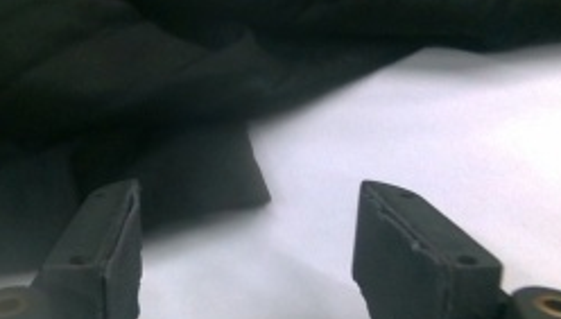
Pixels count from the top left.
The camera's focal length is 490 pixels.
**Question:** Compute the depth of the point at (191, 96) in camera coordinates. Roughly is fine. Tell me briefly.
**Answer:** Looks like 13 centimeters.

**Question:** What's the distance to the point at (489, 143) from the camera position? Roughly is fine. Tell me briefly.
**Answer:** Looks like 16 centimeters.

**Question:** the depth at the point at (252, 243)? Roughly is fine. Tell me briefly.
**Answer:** Estimated at 13 centimeters.

